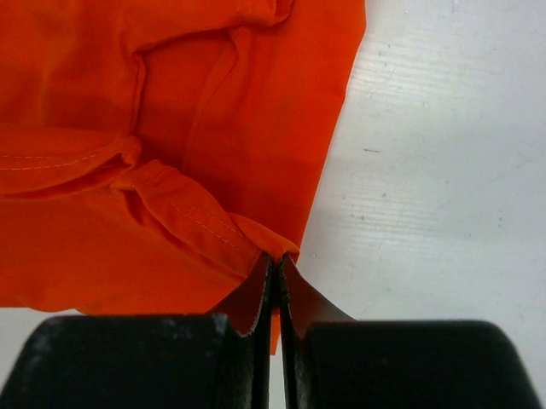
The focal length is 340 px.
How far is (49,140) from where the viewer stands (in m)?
0.15

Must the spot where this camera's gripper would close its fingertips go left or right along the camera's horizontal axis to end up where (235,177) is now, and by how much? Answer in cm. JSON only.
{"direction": "left", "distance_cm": 2.5}

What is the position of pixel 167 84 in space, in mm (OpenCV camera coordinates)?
(-65, -72, 193)

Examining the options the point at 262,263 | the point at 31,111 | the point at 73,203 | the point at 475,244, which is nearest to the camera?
the point at 262,263

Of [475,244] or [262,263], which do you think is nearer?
[262,263]

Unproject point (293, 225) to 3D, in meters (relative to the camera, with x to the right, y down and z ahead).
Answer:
(0.008, 0.010, 0.211)

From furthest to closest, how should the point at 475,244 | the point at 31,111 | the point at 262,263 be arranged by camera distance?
1. the point at 475,244
2. the point at 31,111
3. the point at 262,263

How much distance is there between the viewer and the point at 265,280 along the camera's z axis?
4.21 inches

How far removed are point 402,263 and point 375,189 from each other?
57mm

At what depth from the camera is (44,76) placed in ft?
0.62

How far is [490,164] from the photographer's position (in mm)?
205

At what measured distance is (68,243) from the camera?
192 mm

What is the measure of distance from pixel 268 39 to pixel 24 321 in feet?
0.90

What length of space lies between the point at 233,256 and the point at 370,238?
0.363 ft

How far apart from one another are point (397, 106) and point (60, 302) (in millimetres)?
238

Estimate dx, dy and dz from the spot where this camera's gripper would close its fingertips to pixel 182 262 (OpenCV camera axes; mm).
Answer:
(-51, 11, 30)

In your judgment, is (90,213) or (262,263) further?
(90,213)

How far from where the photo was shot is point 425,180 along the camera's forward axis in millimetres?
210

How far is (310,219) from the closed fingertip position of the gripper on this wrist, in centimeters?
7.6

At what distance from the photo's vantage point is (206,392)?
0.099ft

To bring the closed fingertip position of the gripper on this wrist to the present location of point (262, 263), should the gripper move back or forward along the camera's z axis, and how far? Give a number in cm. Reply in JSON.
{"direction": "back", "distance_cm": 2.5}

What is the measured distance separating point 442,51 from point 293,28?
0.09 metres

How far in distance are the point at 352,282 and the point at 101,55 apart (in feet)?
0.68

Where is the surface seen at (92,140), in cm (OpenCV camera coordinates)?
(-8.6, -3.2, 15.3)

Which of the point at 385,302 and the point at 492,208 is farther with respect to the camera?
the point at 385,302

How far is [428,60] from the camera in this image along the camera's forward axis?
189mm

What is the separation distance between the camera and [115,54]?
18.3cm
